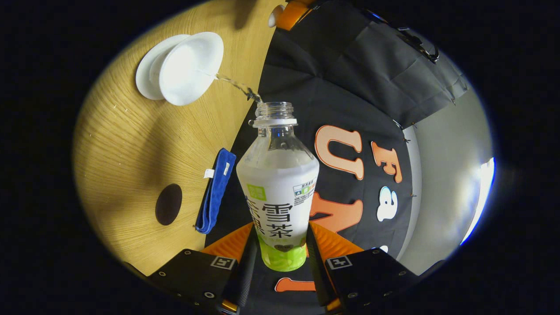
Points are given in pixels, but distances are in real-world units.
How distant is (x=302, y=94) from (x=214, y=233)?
78.6 cm

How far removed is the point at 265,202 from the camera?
0.263 feet

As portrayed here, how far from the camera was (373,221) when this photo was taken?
0.551 m

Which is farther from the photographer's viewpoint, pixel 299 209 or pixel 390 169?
pixel 390 169

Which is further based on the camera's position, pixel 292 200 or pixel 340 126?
pixel 340 126

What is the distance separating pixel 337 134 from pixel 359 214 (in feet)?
1.501

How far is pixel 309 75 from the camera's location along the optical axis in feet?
1.981

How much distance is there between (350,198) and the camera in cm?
55.7

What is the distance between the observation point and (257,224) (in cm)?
9.7

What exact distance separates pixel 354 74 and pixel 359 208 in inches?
32.75

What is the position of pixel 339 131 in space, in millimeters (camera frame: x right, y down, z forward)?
(300, -150, 655)

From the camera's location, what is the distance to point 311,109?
2.071ft

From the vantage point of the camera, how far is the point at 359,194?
0.579 meters

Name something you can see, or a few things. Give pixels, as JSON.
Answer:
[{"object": "water bottle", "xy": [280, 183]}]

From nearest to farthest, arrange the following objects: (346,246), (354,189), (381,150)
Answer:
(346,246) → (354,189) → (381,150)

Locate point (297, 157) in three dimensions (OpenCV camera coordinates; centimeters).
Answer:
(1.0, 0.0, 8.2)

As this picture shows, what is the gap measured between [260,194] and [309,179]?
31 mm

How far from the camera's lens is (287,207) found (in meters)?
0.081
